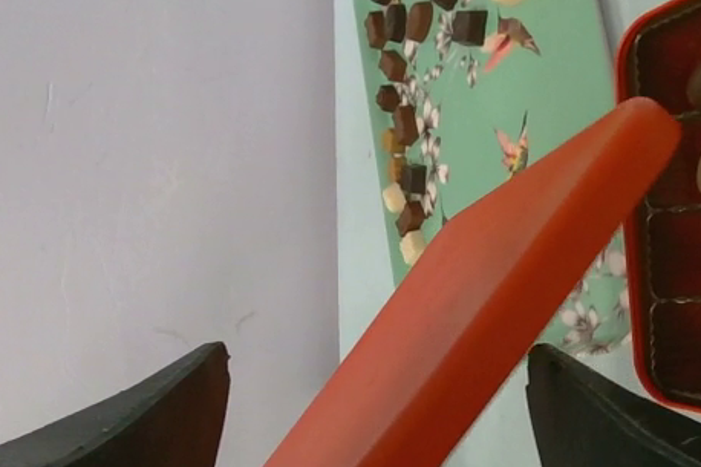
**Is the gripper more to the left than the green tray at (547, 88) is?
(a) Yes
(b) No**
a

**how much further forward from the fingertips to the green tray at (547, 88)
(a) 7 centimetres
(b) 3 centimetres
(c) 14 centimetres
(d) 28 centimetres**
d

